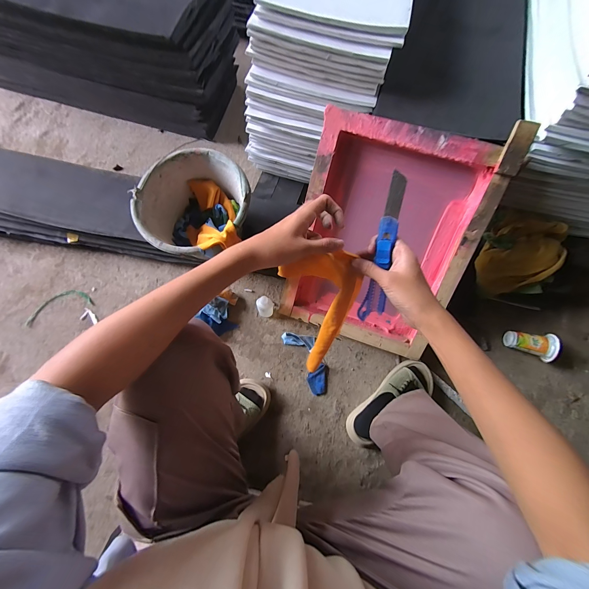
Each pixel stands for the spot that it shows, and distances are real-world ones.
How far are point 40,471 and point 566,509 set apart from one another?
37.0cm

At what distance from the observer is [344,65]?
0.56 metres

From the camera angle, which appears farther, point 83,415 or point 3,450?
point 83,415

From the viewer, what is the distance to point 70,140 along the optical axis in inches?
35.68

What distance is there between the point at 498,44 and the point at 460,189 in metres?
0.41

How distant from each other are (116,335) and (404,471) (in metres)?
0.35

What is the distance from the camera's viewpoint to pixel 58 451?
189mm

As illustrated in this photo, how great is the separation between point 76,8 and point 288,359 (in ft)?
3.33

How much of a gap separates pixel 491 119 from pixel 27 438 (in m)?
0.82

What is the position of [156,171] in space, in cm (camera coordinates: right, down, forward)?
(-30.9, -27.6, 60.6)

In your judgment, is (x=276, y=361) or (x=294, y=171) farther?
(x=294, y=171)

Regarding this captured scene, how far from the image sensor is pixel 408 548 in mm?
278

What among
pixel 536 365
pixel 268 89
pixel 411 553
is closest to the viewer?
pixel 411 553

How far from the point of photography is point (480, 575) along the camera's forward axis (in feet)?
0.76

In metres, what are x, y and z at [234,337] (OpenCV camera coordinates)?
(-0.158, 0.115, 0.713)

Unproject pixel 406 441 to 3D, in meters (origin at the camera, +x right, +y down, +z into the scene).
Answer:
(0.164, 0.216, 0.395)

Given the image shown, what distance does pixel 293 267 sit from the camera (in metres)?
0.34

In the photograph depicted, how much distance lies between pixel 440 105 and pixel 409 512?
728 mm

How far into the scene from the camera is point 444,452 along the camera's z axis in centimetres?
33.9

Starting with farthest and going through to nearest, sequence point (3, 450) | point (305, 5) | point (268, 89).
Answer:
point (268, 89) → point (305, 5) → point (3, 450)

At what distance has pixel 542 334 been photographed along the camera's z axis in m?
0.71

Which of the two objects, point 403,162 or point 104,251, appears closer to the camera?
point 403,162

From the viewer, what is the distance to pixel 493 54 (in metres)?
0.63
